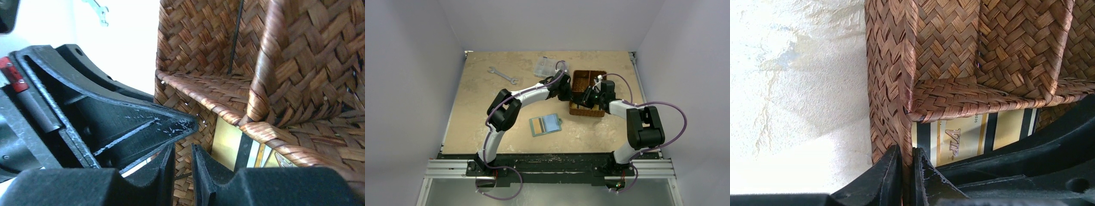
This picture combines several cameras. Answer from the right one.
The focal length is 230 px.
What's the distance between the divider located at (987,93) and the spot at pixel (835,42)? Answer in inches. Answer in a sentence.
It's about 4.3 inches.

what is distance of the divider located at (987,93) to the camera
Answer in inches. Tell me briefly.
6.2 inches.

Depth check: which is nearer the camera, the spot at pixel (937,71) or the spot at pixel (1030,6)? Answer in a sentence.
It's the spot at pixel (1030,6).

depth of the spot at pixel (988,87)
Answer in inches. Tell me briefly.
6.8 inches.

Can you tell me whether the spot at pixel (940,31) or the spot at pixel (885,12) is closer to the camera? Answer in a sentence.
I'd say the spot at pixel (885,12).

Between the spot at pixel (940,31) and the spot at pixel (1030,6), what's the distance? Answer in inches. Tell me briefly.
Around 2.5 inches, point to point.

Estimate, in the real 3D scene, the distance from the spot at pixel (929,86) to the spot at pixel (988,87). Answer in inches. Tell me briefly.
Somewhere around 1.9 inches.

In this image, is the spot at pixel (835,42) over 10 inches away from the camera? Yes or no?
No.

